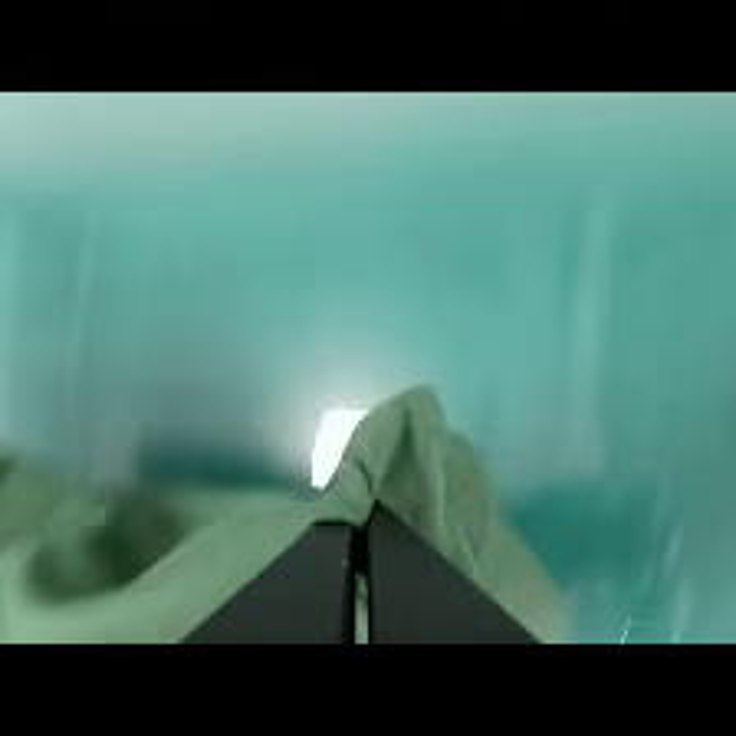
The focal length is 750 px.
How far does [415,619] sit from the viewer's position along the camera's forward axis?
0.374 ft

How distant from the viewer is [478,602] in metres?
0.117
